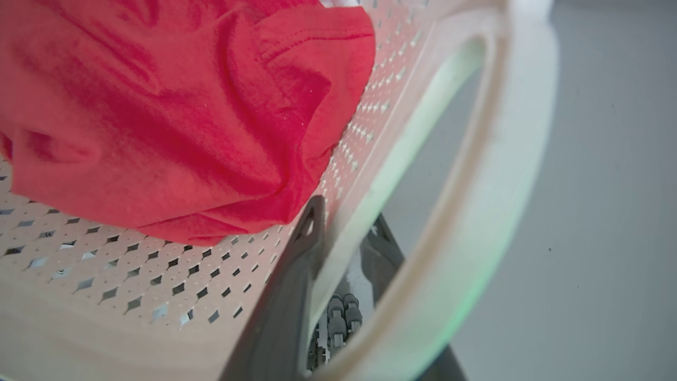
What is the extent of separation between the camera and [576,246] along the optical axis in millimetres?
314
